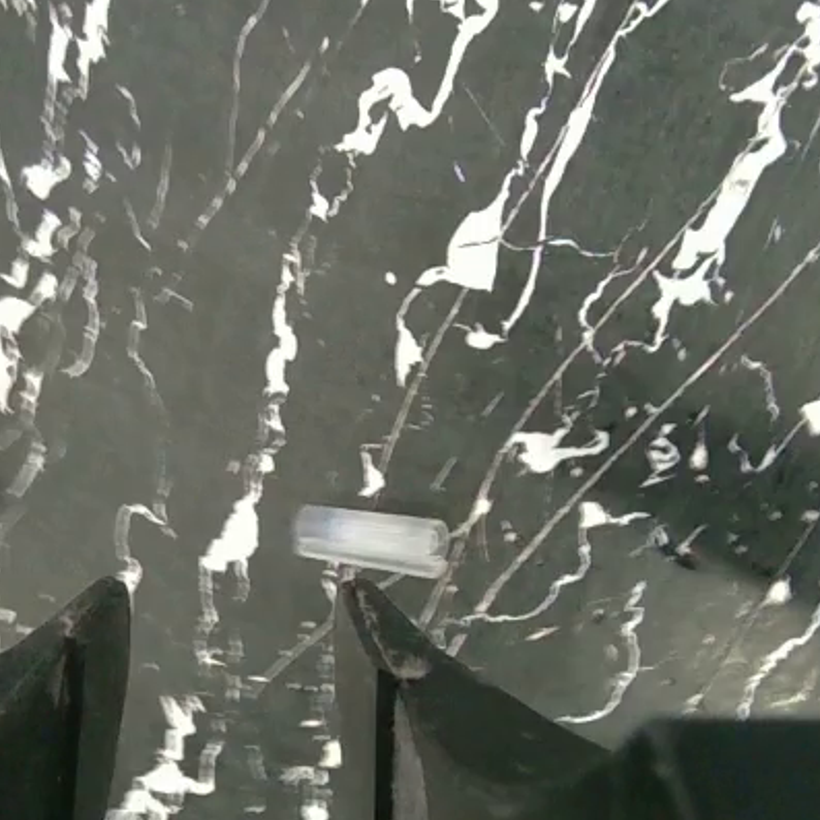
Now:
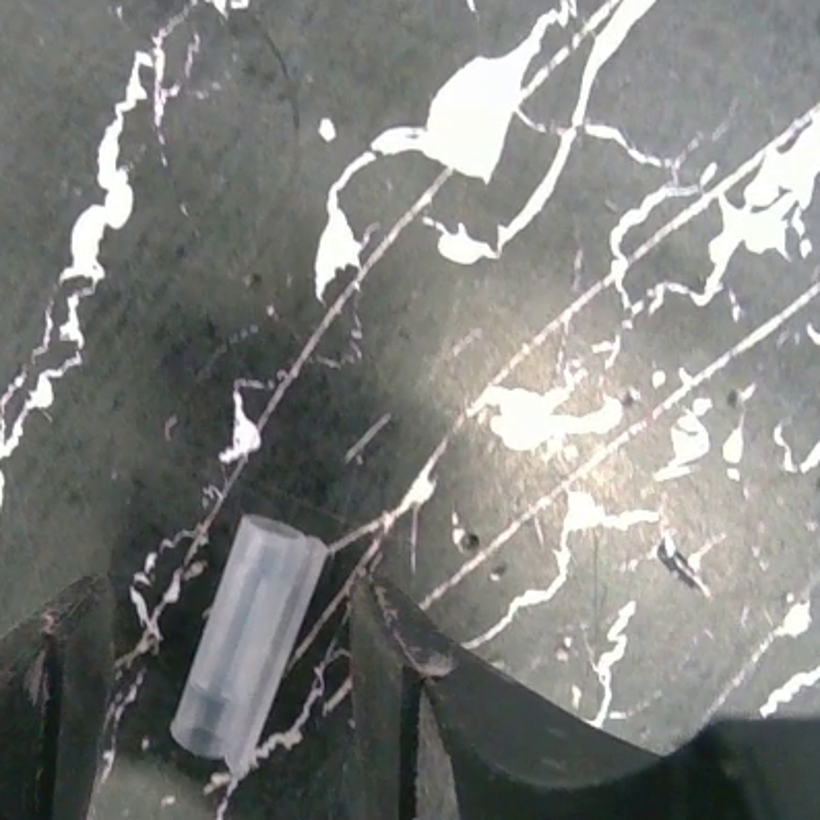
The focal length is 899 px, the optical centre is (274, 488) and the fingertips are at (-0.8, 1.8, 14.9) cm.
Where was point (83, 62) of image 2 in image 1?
[260, 267]
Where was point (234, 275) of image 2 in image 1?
[353, 379]
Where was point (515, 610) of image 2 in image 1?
[558, 588]
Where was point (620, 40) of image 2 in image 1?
[561, 176]
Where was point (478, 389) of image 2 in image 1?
[507, 434]
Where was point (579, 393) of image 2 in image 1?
[576, 429]
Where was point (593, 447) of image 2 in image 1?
[593, 466]
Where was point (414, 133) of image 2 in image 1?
[440, 269]
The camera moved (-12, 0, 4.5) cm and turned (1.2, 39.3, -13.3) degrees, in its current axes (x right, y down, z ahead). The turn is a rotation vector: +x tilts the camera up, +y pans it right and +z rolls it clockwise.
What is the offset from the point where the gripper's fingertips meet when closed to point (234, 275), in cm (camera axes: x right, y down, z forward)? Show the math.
In image 1: (353, 379)
Lens distortion: small
Corrected for the turn = (353, 379) rotated by (-1.2, -39.3, 13.3) degrees = (-302, 321)
Parallax in x = -302 − 234 = -536 px
Pixels from centre = -302 − 274 = -576 px
Depth = (focal length × move right − pixels from centre × move ahead) ÷ parallax = (899 × (-12) − (-576) × 4.5) ÷ (-536) = (-10788 − (-2592)) ÷ (-536) = -8196 ÷ (-536) = 15.3 cm
Right of the camera = (x − centre x) × depth ÷ focal length = (234 − 274) × 15.3 ÷ 899 = -0.7 cm
Down from the camera = (y − centre y) × depth ÷ focal length = (275 − 488) × 15.3 ÷ 899 = -3.6 cm
Offset = (right, down, depth) − fingertips = (-0.7, -3.6, 15.3) − (-0.8, 1.8, 14.9) = (0.1, -5.4, 0.4) cm
If I closed now, would that point be between the fingertips? no
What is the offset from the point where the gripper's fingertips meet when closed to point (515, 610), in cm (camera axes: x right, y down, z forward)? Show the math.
In image 1: (558, 588)
Lens distortion: small
Corrected for the turn = (558, 588) rotated by (-1.2, -39.3, 13.3) degrees = (-115, 601)
Parallax in x = -115 − 515 = -630 px
Pixels from centre = -115 − 274 = -389 px
Depth = (focal length × move right − pixels from centre × move ahead) ÷ parallax = (899 × (-12) − (-389) × 4.5) ÷ (-630) = (-10788 − (-1750.5)) ÷ (-630) = -9037.5 ÷ (-630) = 14.3 cm
Right of the camera = (x − centre x) × depth ÷ focal length = (515 − 274) × 14.3 ÷ 899 = 3.8 cm
Down from the camera = (y − centre y) × depth ÷ focal length = (610 − 488) × 14.3 ÷ 899 = 1.9 cm
Offset = (right, down, depth) − fingertips = (3.8, 1.9, 14.3) − (-0.8, 1.8, 14.9) = (4.6, 0.1, -0.6) cm
If I closed now, would that point be between the fingertips? maybe
